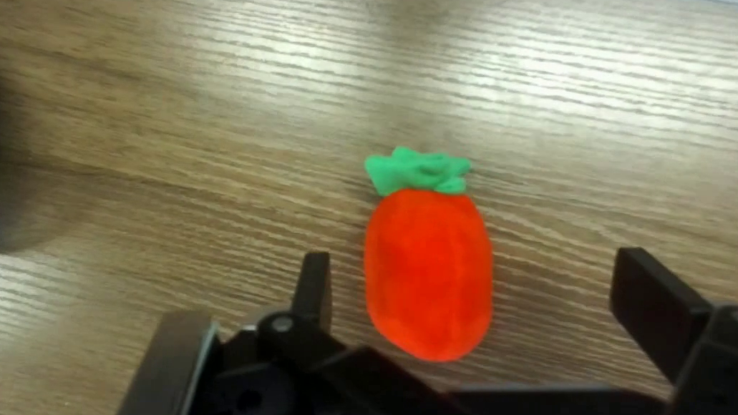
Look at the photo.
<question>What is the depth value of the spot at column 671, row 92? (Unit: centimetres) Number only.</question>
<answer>19.7</answer>
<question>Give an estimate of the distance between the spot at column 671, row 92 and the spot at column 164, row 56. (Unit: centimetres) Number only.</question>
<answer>20.0</answer>
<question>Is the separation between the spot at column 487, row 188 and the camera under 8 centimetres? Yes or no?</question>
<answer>no</answer>
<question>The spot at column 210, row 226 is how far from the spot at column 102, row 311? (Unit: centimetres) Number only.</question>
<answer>5.9</answer>
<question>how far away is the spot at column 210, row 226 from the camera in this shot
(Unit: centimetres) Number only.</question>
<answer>21.7</answer>
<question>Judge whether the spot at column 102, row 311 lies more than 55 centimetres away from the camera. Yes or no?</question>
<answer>no</answer>
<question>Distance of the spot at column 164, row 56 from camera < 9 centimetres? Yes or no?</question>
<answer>no</answer>
